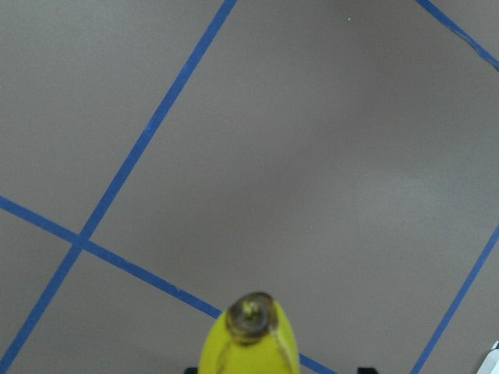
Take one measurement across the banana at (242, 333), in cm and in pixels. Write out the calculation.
Actual size: about 4.0 cm
Edge pixels: (209, 333), (292, 333)
Size in the image = 292 - 209 = 83 px
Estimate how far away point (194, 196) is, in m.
0.354
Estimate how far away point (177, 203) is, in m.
0.352
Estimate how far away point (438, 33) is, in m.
0.389
